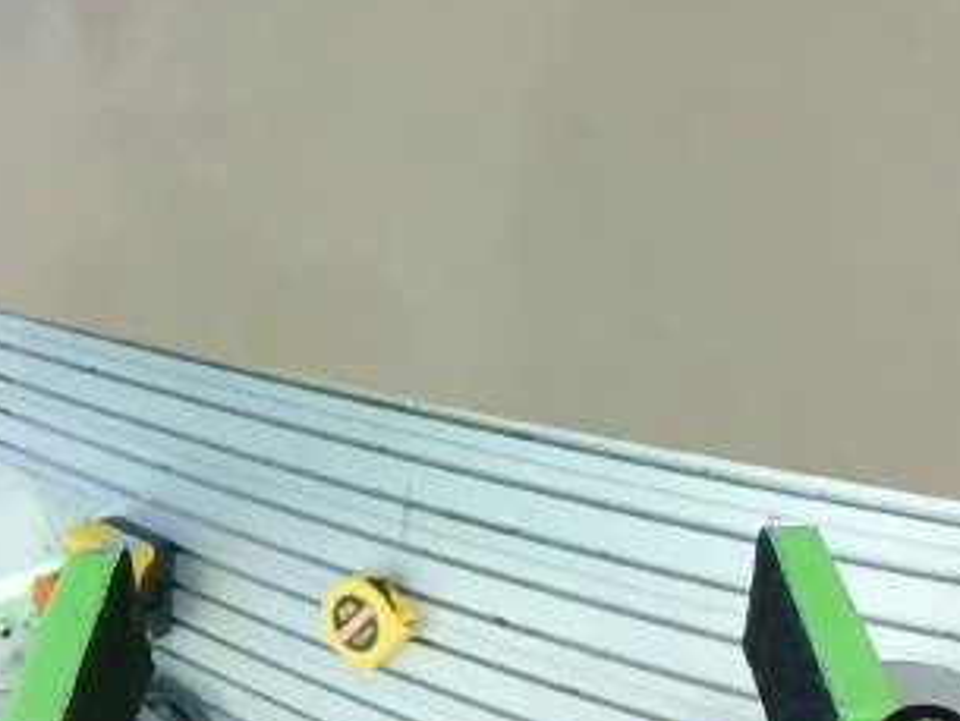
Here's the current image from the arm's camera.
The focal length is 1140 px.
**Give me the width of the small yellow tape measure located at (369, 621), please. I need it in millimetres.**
58 millimetres

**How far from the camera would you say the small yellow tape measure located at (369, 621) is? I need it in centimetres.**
71.1 centimetres

